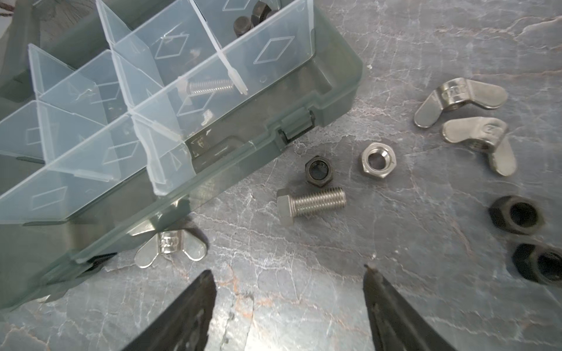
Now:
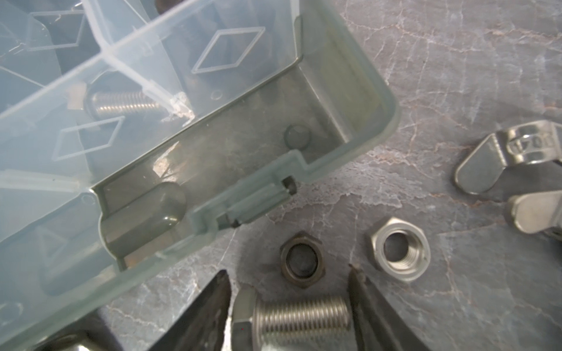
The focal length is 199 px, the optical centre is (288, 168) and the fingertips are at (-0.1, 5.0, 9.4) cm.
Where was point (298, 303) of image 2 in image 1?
[314, 192]
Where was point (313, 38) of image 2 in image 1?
[322, 41]
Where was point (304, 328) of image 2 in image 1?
[319, 204]
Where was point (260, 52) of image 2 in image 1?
[289, 51]
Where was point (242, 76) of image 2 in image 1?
[277, 68]
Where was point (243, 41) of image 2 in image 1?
[281, 45]
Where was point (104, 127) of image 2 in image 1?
[196, 101]
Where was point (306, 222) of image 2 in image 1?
[321, 154]
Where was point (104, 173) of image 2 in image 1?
[192, 132]
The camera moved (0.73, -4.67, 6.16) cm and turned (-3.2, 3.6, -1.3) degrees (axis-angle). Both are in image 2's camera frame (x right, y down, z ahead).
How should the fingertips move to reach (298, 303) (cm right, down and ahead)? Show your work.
Same point in image 1: (314, 192)
Lens distortion: small
Corrected for the turn = (314, 192) rotated by (3.2, -3.6, 1.3) degrees = (301, 181)
Parallax in y = 181 - 303 = -122 px
Pixels from centre = 181 - 168 = 13 px
Depth = (focal length * move down - pixels from centre * move ahead) / parallax = (199 * (-4.67) - 13 * 6.16) / (-122) = (-929.33 - 80.08) / (-122) = -1009.41 / (-122) = 8.3 cm
Right of the camera: about 0.4 cm
Down from the camera: about 5.3 cm
From the fingertips = (right, down, depth) - fingertips = (0.4, 5.3, 8.3) - (-0.1, 5.0, 9.4) = (0.5, 0.3, -1.1) cm
Between the fingers? yes
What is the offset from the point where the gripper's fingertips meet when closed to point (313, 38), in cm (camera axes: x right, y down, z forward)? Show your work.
Same point in image 1: (322, 41)
Lens distortion: small, but non-square pixels can throw off triangulation
Estimated depth: about 8.9 cm
Right of the camera: about 1.1 cm
Down from the camera: about -5.5 cm
From the fingertips = (right, down, depth) - fingertips = (1.1, -5.5, 8.9) - (-0.1, 5.0, 9.4) = (1.2, -10.5, -0.5) cm
Between the fingers? no
